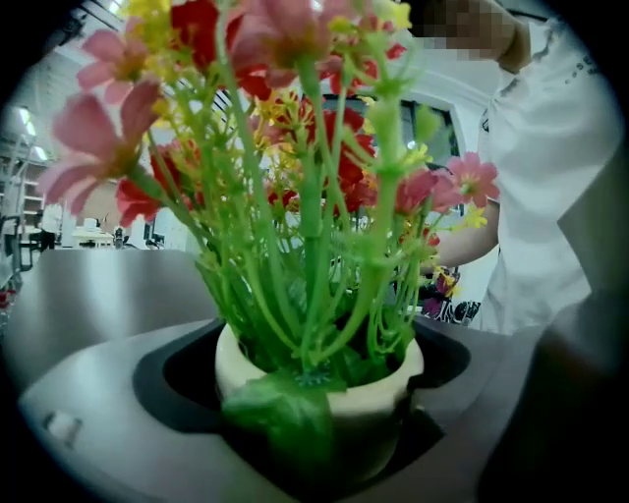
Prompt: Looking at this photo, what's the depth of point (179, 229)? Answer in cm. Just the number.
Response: 221.0

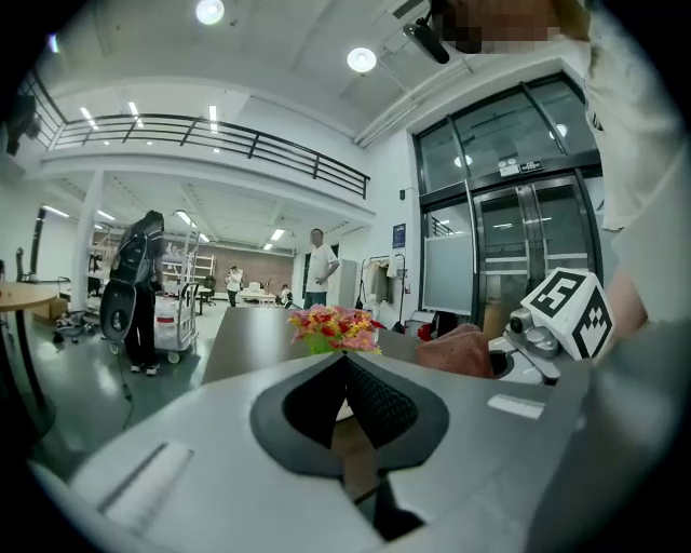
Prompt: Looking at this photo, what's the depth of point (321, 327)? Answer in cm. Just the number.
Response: 25.2

